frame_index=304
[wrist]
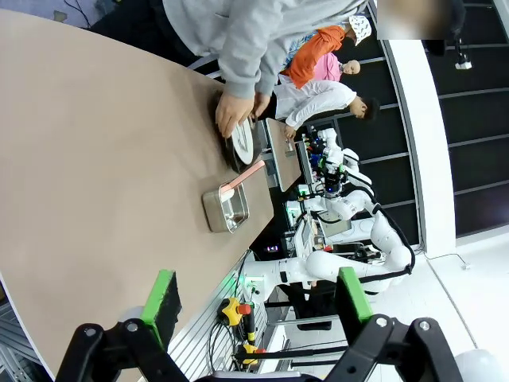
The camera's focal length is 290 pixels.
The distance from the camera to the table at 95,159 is 41.0 centimeters.
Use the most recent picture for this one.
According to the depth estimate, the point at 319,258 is 110.4 centimeters from the camera.
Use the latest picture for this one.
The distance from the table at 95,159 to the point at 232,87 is 48.6 centimeters.
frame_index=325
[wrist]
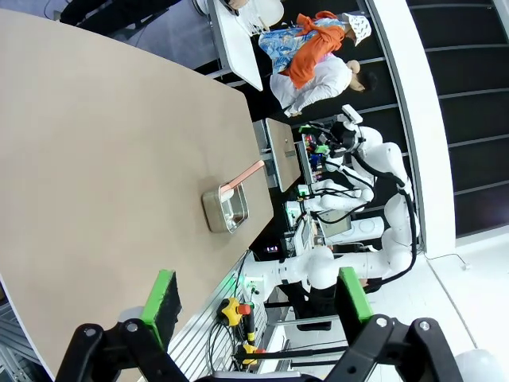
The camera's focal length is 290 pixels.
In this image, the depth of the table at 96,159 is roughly 41.2 centimeters.
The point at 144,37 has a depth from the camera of 197.7 centimeters.
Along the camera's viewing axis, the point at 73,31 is 37.2 centimeters out.
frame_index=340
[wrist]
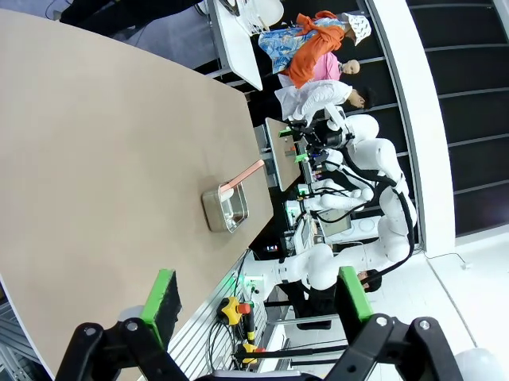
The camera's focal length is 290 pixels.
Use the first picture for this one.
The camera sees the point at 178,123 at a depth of 67.9 centimeters.
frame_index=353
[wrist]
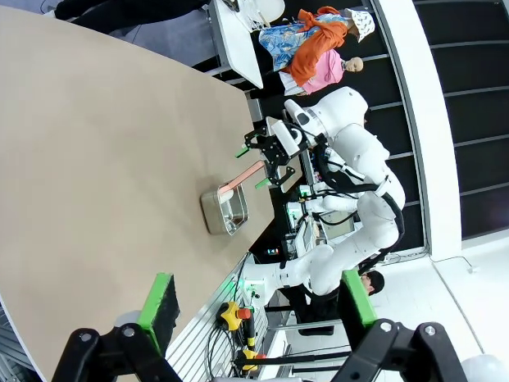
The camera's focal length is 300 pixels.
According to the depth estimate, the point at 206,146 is 82.0 centimeters from the camera.
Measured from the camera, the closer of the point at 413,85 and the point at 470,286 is the point at 470,286.
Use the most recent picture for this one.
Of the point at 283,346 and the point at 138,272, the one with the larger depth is the point at 283,346.
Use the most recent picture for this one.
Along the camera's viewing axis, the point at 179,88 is 72.4 centimeters out.
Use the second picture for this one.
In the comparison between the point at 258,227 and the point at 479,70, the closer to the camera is the point at 258,227.
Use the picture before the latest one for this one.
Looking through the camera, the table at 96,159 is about 41.2 centimeters away.
